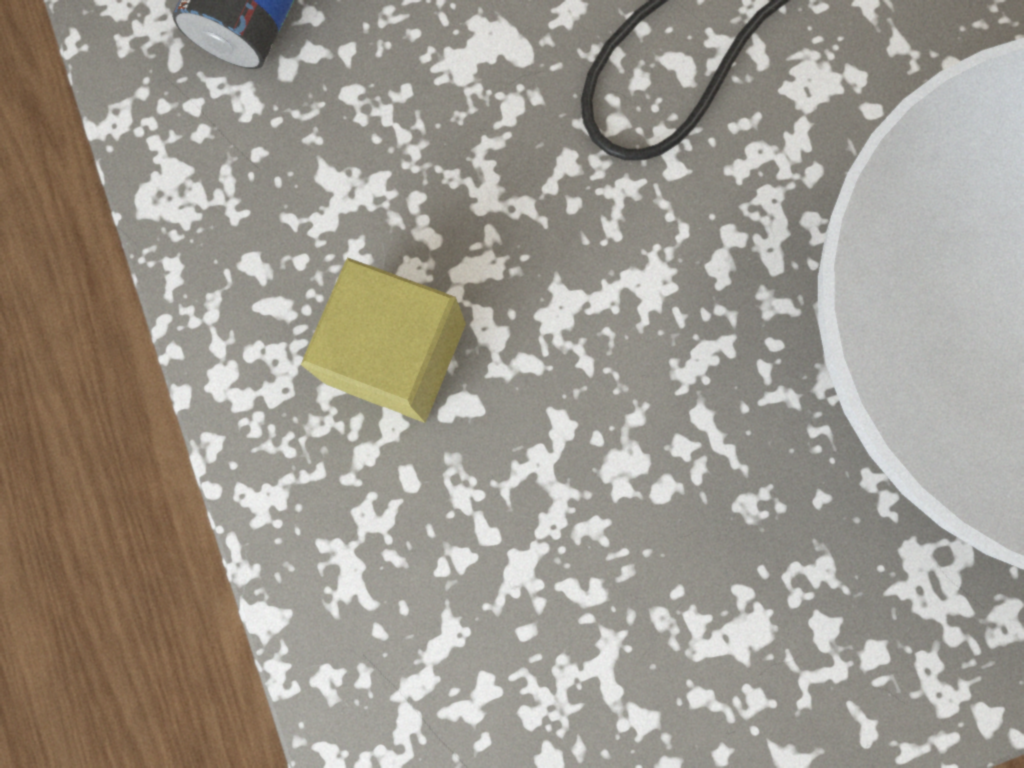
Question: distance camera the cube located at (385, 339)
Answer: Approximately 28.9 cm

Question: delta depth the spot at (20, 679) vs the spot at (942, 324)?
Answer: Approximately 83.8 cm

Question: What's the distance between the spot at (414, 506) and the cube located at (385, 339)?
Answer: Approximately 6.0 cm

